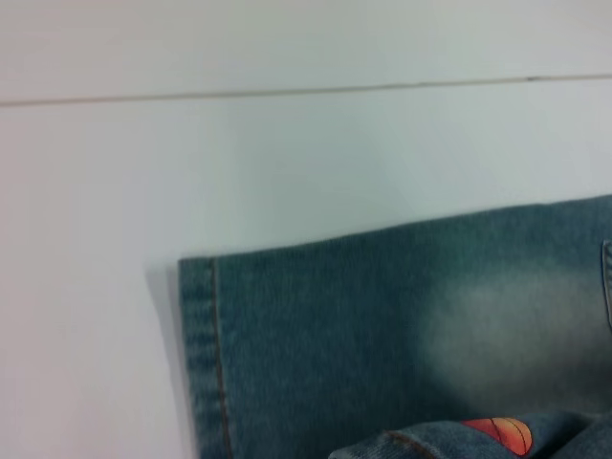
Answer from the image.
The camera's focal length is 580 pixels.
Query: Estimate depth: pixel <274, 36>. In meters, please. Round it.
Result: I'd estimate 0.41 m.
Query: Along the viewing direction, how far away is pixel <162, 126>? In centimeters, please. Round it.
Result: Roughly 34 cm from the viewpoint.
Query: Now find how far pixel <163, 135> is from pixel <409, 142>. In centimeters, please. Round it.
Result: Somewhere around 16 cm.
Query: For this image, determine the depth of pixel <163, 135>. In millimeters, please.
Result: Somewhere near 334 mm.
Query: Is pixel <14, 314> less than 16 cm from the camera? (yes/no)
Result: No.
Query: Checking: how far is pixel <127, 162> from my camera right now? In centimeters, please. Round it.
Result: The camera is 32 cm from pixel <127, 162>.
